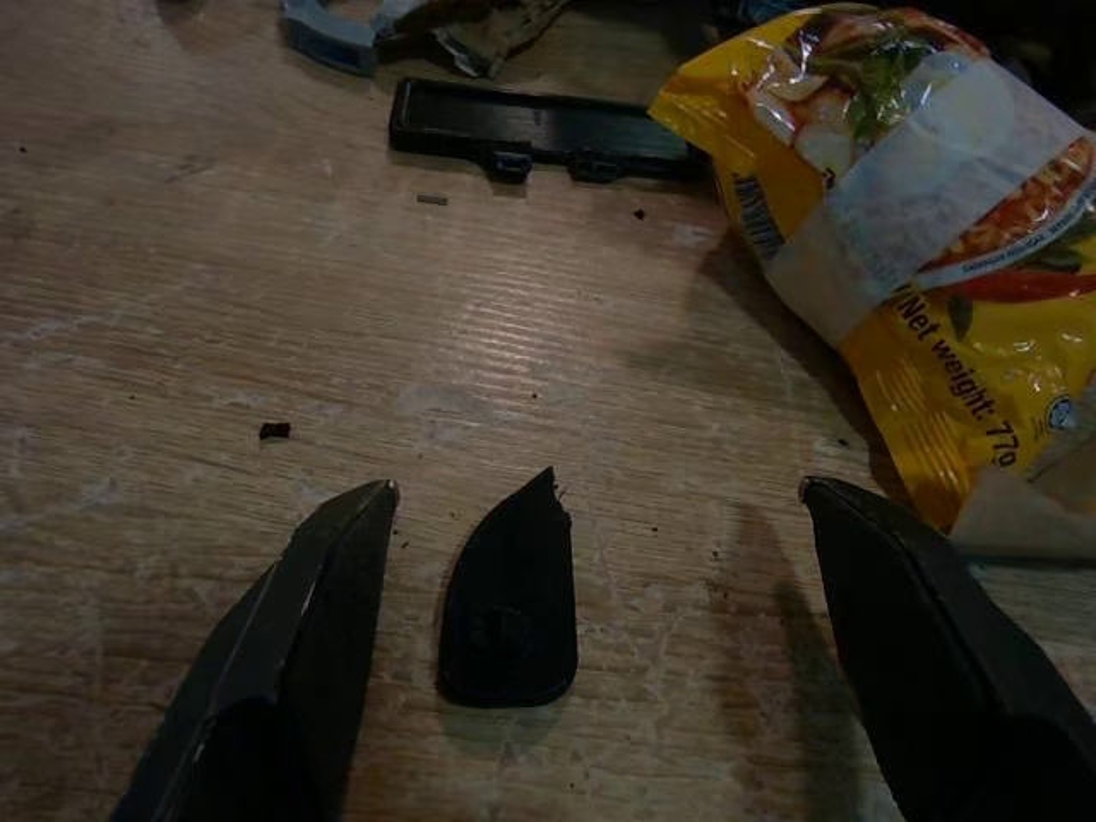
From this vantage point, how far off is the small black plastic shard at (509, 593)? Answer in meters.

Close to 0.108m.

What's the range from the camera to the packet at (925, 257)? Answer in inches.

Looks like 5.0in.

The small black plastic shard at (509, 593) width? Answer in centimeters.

I'd say 1.9cm.

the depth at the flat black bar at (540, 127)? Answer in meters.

About 0.189m.

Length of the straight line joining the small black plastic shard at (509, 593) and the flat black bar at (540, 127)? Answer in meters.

It's about 0.132m.

